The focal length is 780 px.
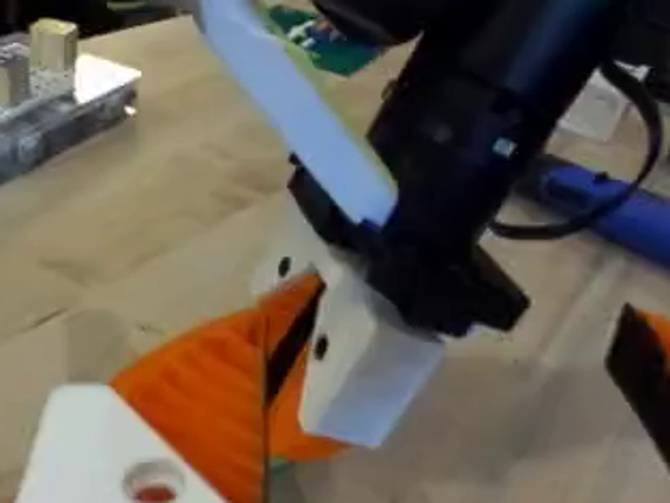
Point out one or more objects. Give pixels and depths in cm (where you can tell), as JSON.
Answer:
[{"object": "screwdriver", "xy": [647, 230], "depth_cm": 60.5}, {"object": "clear parts box", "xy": [13, 146]}]

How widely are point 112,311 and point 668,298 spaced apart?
387 mm

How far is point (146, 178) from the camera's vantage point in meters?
0.576

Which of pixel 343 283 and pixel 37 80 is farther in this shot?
pixel 37 80

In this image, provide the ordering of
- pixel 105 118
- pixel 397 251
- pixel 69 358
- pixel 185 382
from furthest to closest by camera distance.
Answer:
pixel 105 118
pixel 69 358
pixel 397 251
pixel 185 382

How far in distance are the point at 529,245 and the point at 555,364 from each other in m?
0.144

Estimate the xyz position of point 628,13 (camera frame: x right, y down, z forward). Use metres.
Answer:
(0.095, -0.077, 0.271)

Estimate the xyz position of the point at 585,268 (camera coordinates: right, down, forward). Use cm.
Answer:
(18.0, 1.3, 58.9)

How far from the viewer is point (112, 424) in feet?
0.381

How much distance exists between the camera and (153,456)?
0.361ft

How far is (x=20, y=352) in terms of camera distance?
1.283 feet

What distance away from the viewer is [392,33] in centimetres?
26.8

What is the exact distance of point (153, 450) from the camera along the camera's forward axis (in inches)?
4.39

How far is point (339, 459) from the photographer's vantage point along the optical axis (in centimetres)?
37.7

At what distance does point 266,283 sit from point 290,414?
0.067m

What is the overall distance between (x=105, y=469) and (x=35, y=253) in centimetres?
39.2

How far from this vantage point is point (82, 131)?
1.983 ft

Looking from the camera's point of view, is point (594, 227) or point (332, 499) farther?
point (594, 227)
